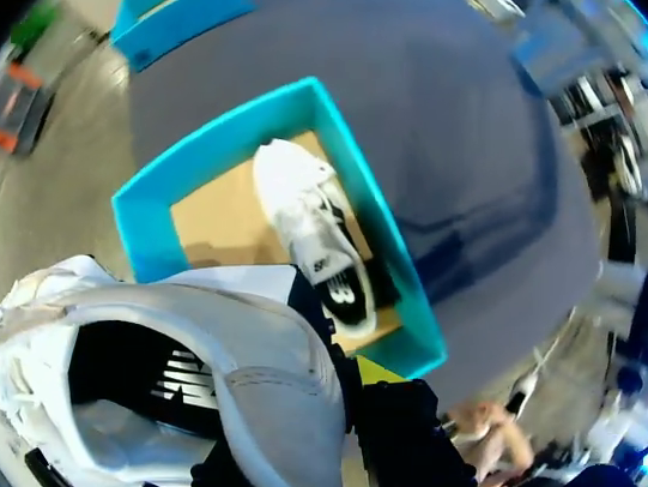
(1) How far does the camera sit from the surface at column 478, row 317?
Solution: 39.4 centimeters.
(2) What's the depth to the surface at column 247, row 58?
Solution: 39.5 centimeters.
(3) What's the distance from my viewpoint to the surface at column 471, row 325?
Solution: 39.4 centimeters.
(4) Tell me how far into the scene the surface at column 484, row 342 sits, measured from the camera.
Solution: 39.4 centimeters.
